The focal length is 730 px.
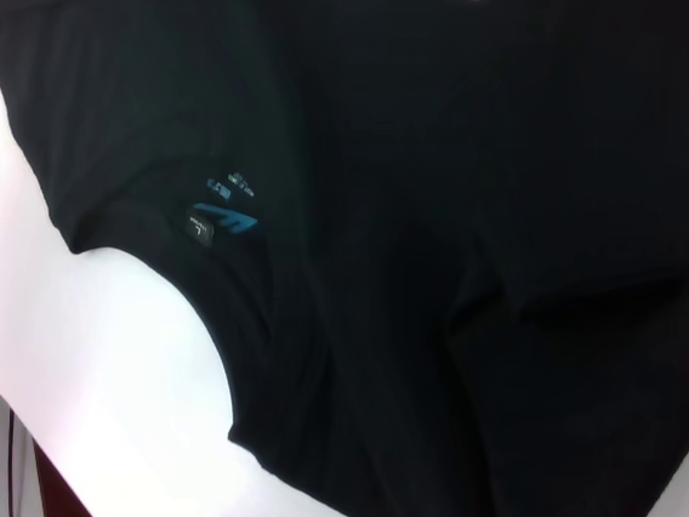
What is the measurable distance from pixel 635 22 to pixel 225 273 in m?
0.188

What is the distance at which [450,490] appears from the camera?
242 mm

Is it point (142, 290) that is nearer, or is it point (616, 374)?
point (616, 374)

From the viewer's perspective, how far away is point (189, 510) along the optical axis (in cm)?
32.0

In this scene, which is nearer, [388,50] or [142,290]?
[388,50]

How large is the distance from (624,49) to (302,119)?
125 mm

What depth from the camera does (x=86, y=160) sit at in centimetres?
39.0

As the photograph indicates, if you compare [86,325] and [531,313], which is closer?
[531,313]

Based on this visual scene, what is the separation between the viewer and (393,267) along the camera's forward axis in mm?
268

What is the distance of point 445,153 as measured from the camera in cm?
26.8

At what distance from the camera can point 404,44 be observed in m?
0.285

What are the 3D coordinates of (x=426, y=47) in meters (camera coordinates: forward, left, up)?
(0.279, -0.031, 0.080)

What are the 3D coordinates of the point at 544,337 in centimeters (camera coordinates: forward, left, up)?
(23.9, -6.5, -2.6)

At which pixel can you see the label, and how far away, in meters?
(221, 223), 0.328 meters

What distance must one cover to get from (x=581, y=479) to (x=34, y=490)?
661 millimetres

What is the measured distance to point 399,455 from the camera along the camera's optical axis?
0.252 metres

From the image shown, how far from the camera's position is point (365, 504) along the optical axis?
26.6 centimetres

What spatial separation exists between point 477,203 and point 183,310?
0.504ft
